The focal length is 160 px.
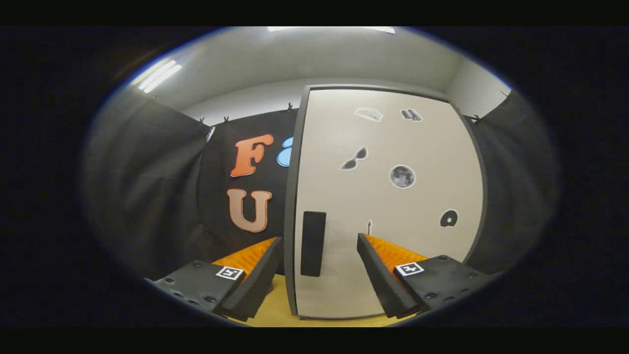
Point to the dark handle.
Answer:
[313, 243]

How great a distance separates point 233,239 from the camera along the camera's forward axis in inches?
31.81

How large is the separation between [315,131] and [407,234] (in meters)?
0.276

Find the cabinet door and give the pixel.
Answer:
(388, 196)

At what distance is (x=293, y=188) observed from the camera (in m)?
0.281

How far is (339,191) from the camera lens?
267 millimetres

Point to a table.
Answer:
(275, 307)

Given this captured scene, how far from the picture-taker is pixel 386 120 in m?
0.279

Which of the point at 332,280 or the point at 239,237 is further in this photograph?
the point at 239,237

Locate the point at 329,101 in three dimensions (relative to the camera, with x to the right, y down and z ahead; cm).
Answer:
(2.8, -20.6, 30.8)

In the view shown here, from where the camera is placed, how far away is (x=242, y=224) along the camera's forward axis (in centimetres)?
81.7

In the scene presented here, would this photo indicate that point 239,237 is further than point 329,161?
Yes

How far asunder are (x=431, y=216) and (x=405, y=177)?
0.096 m

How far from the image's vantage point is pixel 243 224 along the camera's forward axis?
2.676 feet

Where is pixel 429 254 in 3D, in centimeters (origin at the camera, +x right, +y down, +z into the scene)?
(21.1, 15.4, 21.7)

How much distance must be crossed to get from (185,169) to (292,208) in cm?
118.0

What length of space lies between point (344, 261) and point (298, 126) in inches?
11.96

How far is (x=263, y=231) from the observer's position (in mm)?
788

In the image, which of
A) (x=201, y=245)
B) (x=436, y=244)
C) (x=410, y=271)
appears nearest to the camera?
(x=410, y=271)

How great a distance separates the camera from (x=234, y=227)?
0.825m
